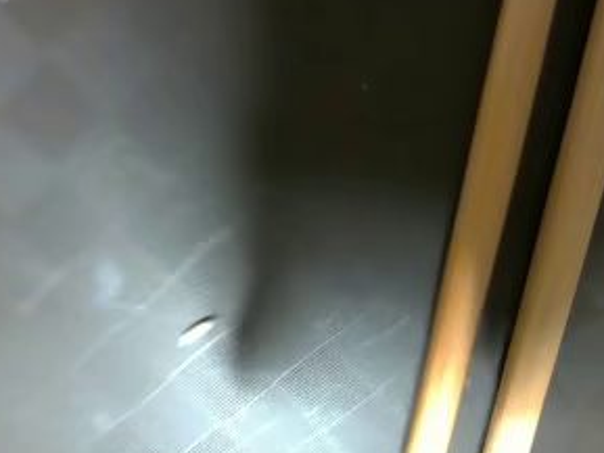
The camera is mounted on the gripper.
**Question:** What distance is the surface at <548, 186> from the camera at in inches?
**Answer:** 4.0 inches

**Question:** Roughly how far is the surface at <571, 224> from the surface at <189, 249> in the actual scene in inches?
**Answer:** 2.4 inches

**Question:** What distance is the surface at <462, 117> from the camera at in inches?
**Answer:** 4.0 inches

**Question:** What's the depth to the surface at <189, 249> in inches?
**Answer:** 4.3 inches

